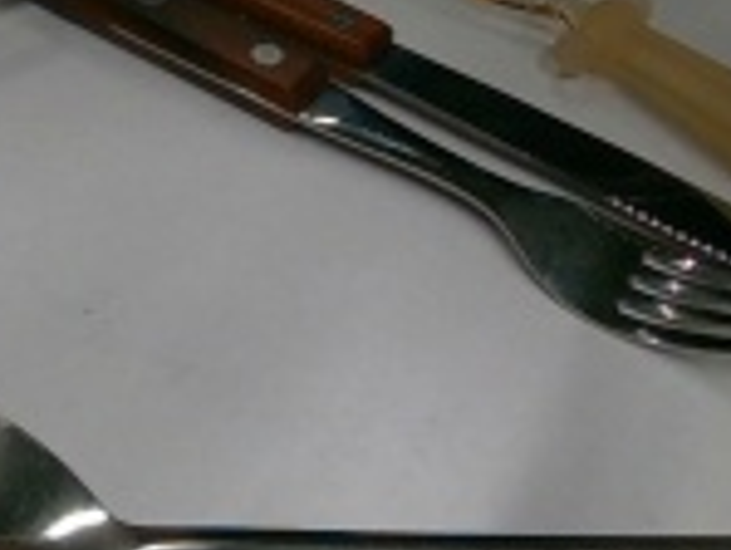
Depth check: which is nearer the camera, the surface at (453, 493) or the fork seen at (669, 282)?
the surface at (453, 493)
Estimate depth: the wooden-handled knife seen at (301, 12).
20.3 cm
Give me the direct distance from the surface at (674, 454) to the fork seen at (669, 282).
3.1 cm
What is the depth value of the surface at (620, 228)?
18.9 cm
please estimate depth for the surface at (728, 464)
16.7 cm
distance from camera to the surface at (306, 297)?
17.5 cm
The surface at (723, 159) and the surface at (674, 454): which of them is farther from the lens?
the surface at (723, 159)
